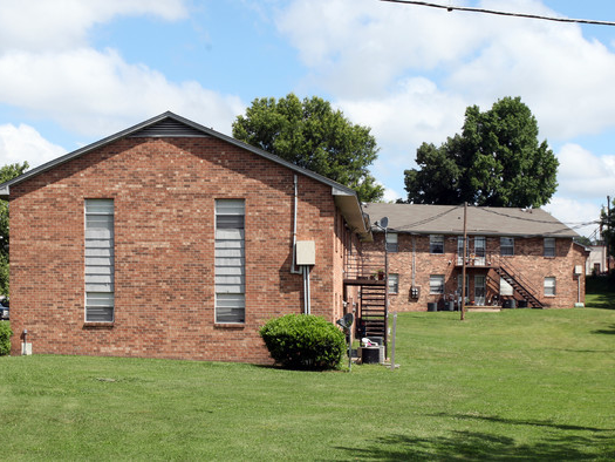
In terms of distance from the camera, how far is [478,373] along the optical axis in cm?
2567

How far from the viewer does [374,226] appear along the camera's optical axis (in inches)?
2180

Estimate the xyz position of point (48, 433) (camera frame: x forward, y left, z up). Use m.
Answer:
(11.90, 3.86, -3.02)

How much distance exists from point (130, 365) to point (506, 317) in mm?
33555

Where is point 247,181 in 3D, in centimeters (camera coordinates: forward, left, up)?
(2480, 185, 154)

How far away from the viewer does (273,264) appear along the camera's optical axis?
971 inches

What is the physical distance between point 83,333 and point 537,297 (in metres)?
41.5

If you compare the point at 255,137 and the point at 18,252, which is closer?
the point at 18,252

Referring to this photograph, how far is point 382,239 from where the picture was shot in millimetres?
56042

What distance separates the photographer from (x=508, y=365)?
29.5 m

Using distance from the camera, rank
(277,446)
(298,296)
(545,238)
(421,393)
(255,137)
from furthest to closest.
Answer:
(255,137) > (545,238) > (298,296) > (421,393) > (277,446)

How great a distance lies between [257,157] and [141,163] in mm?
3617

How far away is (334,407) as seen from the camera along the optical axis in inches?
615

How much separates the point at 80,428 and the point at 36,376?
6417mm

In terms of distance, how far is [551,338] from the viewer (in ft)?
135

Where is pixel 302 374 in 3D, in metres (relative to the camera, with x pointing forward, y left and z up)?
(21.52, 0.13, -3.85)

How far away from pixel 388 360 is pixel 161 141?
11.1 meters

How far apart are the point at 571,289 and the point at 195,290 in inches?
1640

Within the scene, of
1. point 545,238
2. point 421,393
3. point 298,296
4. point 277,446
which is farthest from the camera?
point 545,238

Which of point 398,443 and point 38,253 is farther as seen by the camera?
point 38,253

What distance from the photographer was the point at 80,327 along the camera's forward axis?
24843 mm

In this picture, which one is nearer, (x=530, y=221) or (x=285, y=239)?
(x=285, y=239)

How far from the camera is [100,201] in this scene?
25041 mm
